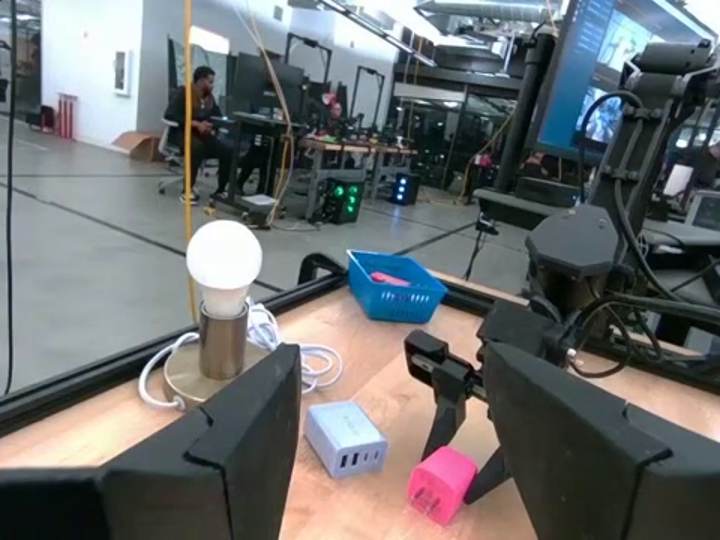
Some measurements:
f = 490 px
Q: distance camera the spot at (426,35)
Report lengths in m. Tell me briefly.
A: Approximately 5.2 m.
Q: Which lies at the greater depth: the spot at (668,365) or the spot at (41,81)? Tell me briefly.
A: The spot at (41,81), it's more distant.
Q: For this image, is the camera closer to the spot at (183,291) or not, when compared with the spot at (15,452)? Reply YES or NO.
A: NO
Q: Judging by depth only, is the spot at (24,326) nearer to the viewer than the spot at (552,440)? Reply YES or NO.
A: NO
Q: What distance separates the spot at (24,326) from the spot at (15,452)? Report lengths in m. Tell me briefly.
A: About 2.0 m.
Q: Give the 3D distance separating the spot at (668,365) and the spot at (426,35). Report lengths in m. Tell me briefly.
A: roughly 5.2 m
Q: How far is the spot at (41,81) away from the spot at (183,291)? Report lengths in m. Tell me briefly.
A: I get 4.8 m.
